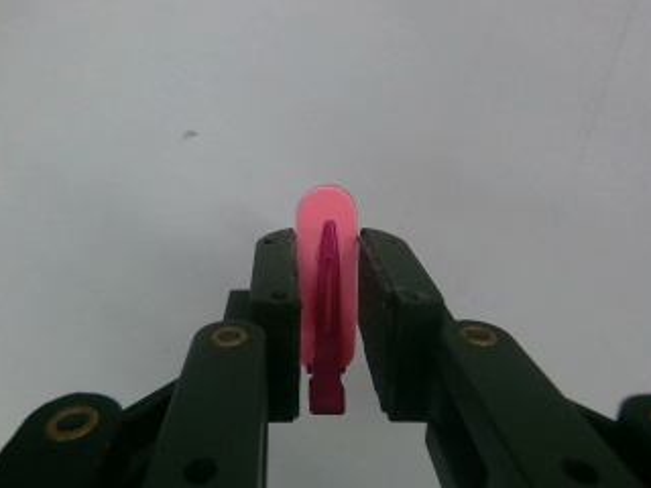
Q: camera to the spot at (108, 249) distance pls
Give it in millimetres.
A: 162mm
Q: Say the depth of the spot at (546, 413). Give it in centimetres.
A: 5.8cm
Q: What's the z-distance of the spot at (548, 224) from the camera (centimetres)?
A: 16.7cm
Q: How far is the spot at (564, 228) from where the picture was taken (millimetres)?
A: 167mm
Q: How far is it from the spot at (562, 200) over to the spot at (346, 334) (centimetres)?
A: 11.4cm
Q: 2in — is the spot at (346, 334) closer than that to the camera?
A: Nope
